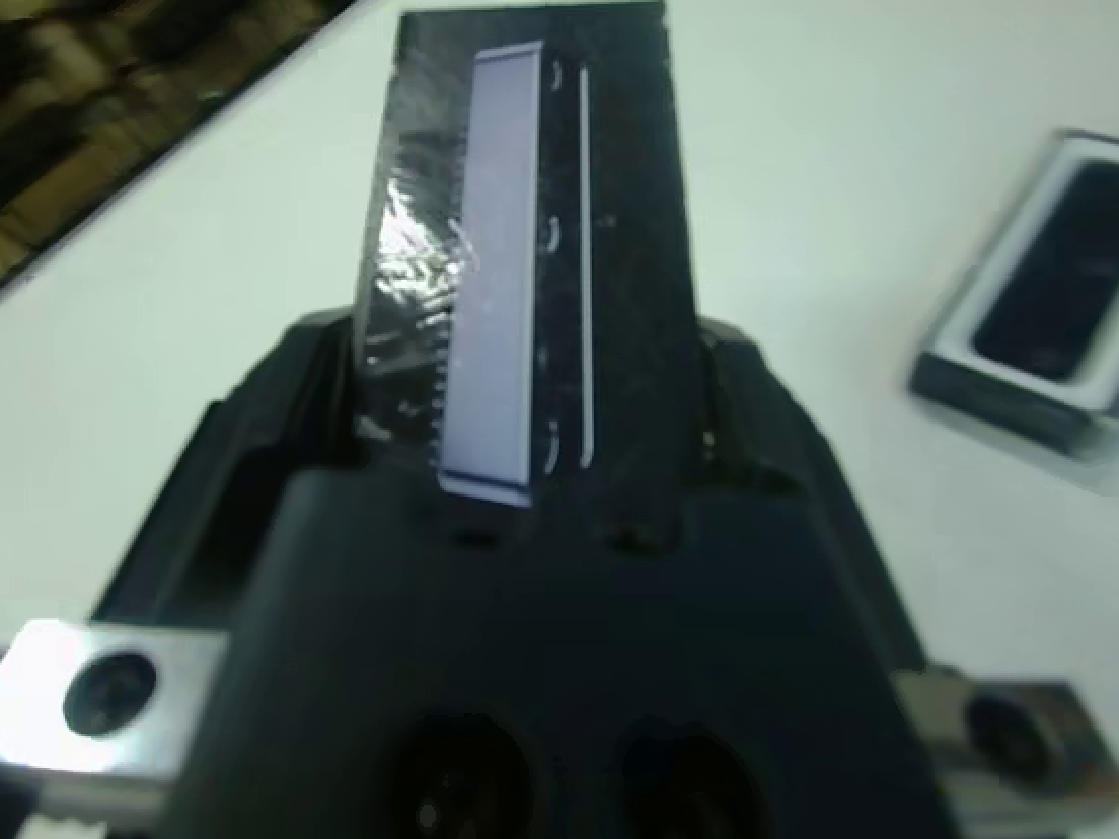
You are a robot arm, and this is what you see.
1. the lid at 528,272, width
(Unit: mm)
About 53 mm.
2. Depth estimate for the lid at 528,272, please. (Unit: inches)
About 3.8 in.
